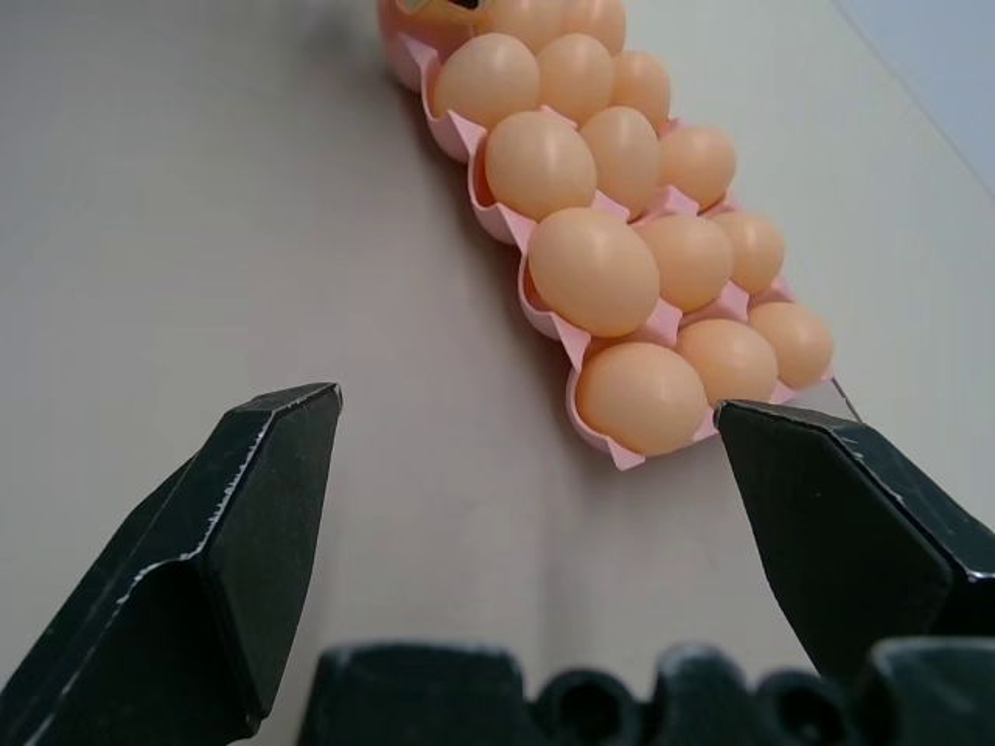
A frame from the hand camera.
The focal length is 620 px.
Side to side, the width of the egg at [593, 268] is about 0.048 m.
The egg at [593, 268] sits 0.196 m from the camera.
